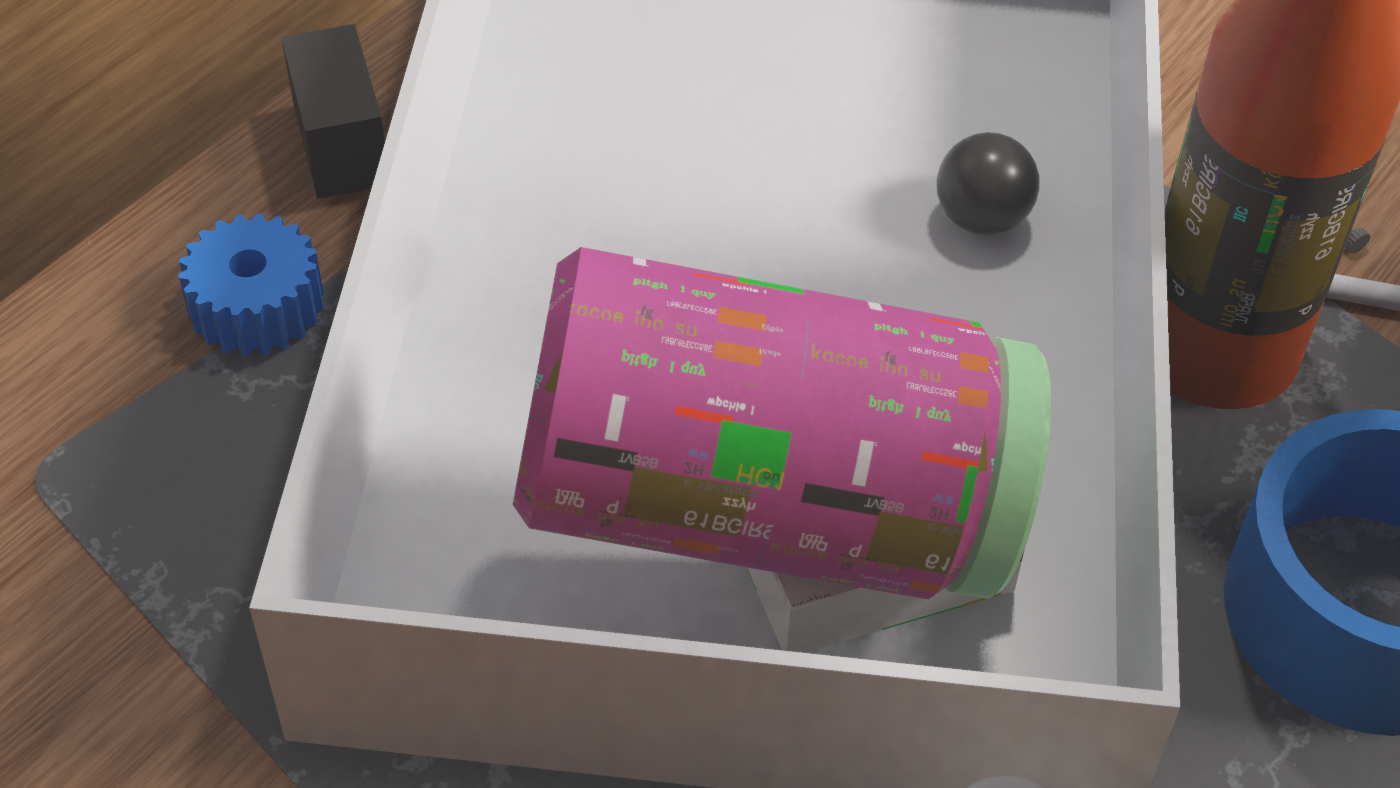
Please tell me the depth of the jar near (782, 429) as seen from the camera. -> 23.3 in
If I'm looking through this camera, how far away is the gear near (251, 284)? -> 29.3 in
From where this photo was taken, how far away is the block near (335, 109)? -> 30.8 in
